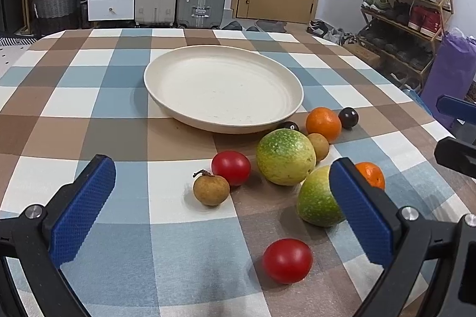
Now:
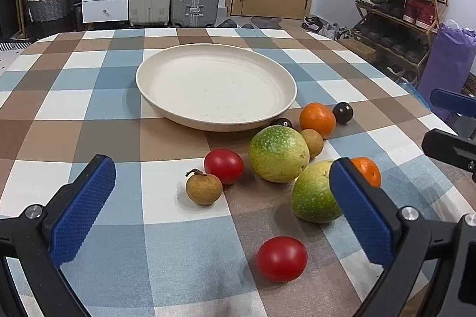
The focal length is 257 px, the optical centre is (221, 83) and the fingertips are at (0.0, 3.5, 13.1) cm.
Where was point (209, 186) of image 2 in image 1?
[218, 187]
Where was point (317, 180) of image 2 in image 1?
[324, 184]
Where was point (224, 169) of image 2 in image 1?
[231, 171]
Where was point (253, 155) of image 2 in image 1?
[261, 158]
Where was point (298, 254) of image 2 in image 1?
[303, 257]
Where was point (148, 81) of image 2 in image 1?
[156, 80]
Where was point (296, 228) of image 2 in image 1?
[302, 231]
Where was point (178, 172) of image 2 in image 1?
[185, 172]
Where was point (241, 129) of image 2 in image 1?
[249, 131]
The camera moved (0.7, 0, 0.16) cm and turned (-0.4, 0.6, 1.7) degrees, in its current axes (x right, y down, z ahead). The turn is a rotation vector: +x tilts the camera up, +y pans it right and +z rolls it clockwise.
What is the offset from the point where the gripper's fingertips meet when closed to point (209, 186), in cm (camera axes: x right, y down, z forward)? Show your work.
In image 1: (218, 187)
Lens distortion: small
Corrected for the turn = (218, 187) rotated by (0.4, -0.6, -1.7) degrees = (218, 185)
Shift in x = 218 − 209 = 9 px, too small to triangulate
Estimated depth ≈ 19.4 cm
Right of the camera ≈ -0.9 cm
Down from the camera ≈ 8.3 cm
Offset = (right, down, depth) − fingertips = (-0.9, 8.3, 19.4) − (0.0, 3.5, 13.1) = (-0.9, 4.8, 6.3) cm
Is that point where the fingertips would close? no
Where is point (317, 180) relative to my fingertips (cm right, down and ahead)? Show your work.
In image 1: (324, 184)
Lens distortion: too large to triangulate
Estimated depth ≈ 17.8 cm
Right of the camera ≈ 7.3 cm
Down from the camera ≈ 7.5 cm
Offset = (right, down, depth) − fingertips = (7.3, 7.5, 17.8) − (0.0, 3.5, 13.1) = (7.3, 4.0, 4.7) cm
Is that point where the fingertips would close? no
